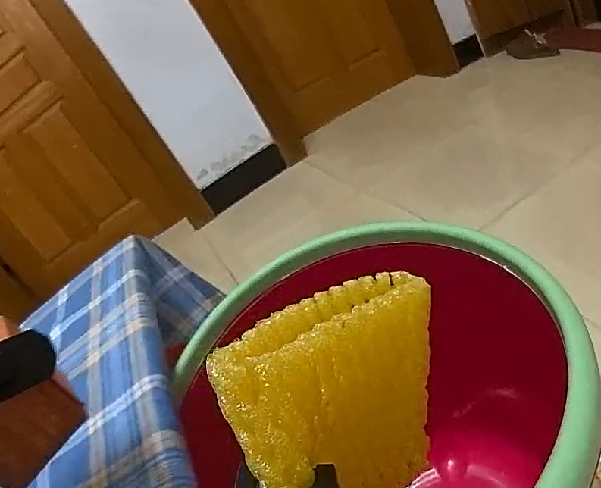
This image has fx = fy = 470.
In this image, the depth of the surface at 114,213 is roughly 1913 mm.
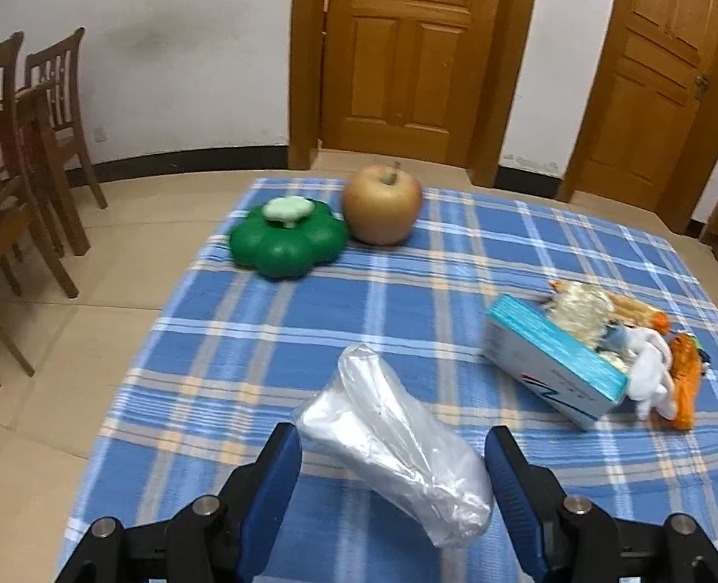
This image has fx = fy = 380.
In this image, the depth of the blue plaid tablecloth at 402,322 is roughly 253 mm.
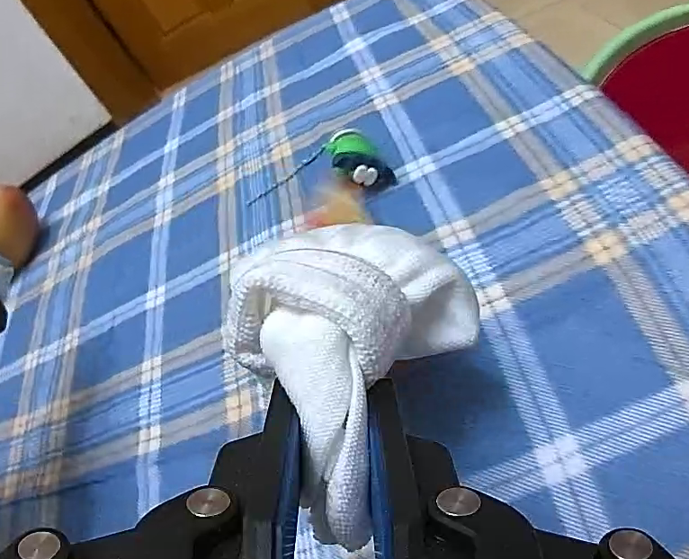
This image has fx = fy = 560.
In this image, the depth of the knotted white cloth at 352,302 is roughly 113 mm.
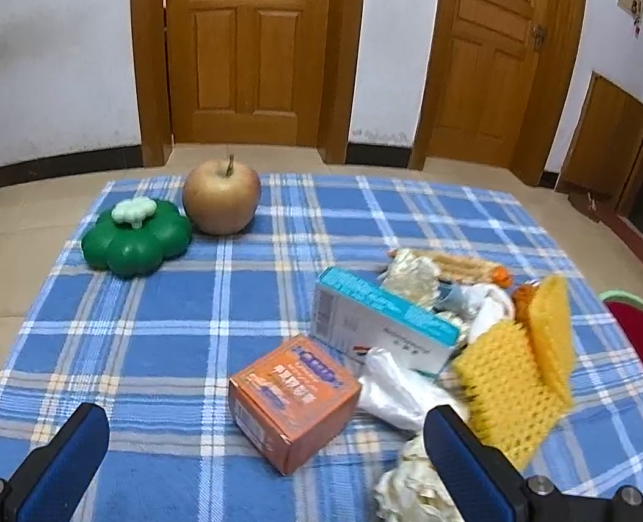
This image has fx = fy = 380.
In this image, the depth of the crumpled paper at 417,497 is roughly 133 mm.
